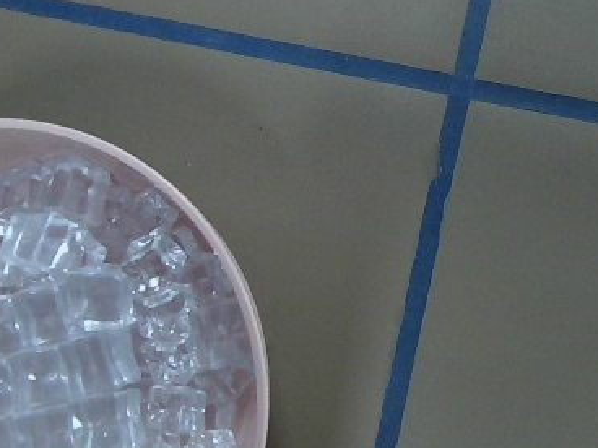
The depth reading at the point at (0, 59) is 38.4 centimetres.
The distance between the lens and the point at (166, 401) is 31.6 centimetres.
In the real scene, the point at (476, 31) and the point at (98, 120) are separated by 18.9 centimetres, point to point.
